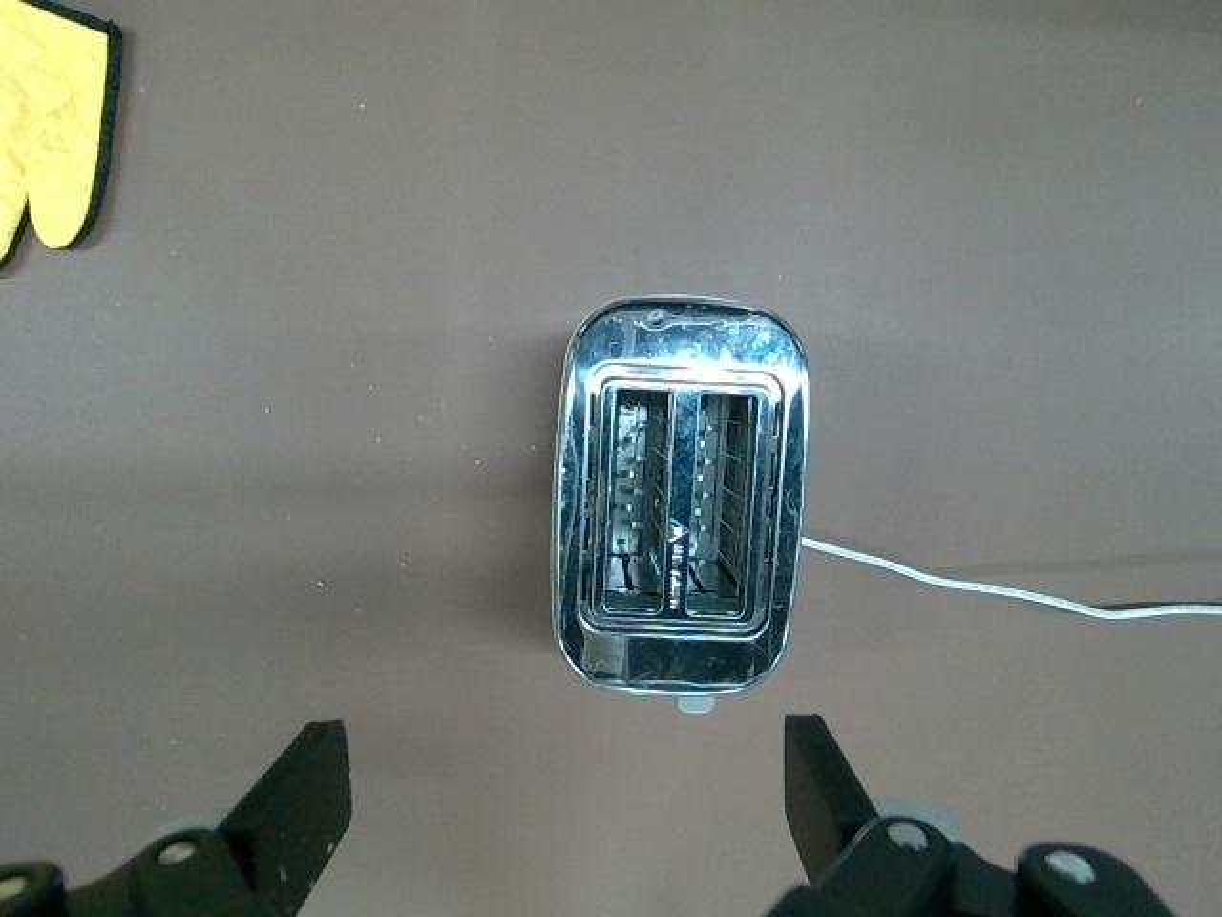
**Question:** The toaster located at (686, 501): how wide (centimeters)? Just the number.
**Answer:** 15.5

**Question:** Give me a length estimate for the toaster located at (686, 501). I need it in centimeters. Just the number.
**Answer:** 25.0

